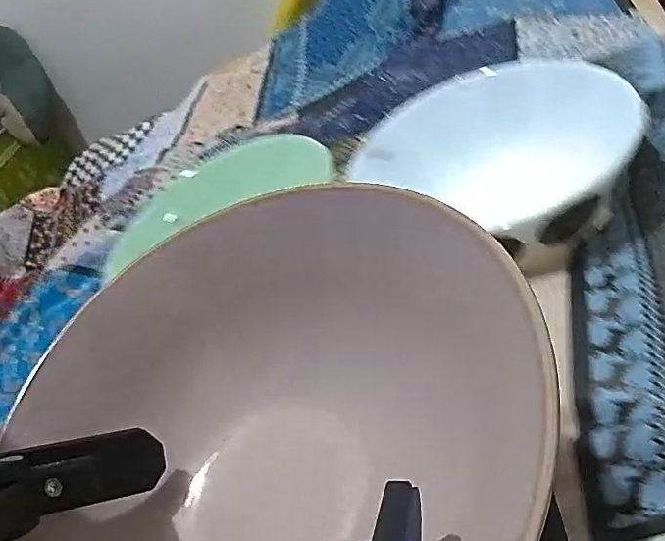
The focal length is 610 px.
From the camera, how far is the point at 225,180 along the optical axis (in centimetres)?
39.0

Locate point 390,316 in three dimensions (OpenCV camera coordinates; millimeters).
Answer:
(16, 12, 163)

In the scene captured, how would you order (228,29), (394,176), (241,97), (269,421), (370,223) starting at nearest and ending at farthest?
(370,223) < (269,421) < (394,176) < (241,97) < (228,29)

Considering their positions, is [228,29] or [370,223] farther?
[228,29]

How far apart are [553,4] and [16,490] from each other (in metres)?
0.644

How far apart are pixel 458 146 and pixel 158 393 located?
22.2 centimetres

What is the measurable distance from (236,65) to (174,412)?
0.867m

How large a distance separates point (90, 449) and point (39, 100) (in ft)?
5.935

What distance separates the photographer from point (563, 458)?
0.599ft

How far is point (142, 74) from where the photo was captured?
5.684 feet

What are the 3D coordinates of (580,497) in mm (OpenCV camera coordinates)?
(77, 71, 170)

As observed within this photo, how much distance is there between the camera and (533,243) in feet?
0.789

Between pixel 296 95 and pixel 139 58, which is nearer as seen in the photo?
pixel 296 95

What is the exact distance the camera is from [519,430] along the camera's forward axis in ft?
0.363

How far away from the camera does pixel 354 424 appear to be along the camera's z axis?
170 mm

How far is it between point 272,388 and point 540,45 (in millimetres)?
434

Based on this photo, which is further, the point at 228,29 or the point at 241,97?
the point at 228,29

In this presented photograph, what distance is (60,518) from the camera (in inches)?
6.27

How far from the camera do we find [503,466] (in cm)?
11.5

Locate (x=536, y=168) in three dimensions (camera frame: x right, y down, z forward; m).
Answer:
(0.109, -0.058, 0.317)

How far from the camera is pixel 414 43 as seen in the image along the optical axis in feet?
2.077

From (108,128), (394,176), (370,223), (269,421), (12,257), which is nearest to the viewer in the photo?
(370,223)

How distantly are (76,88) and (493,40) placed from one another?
5.348 ft
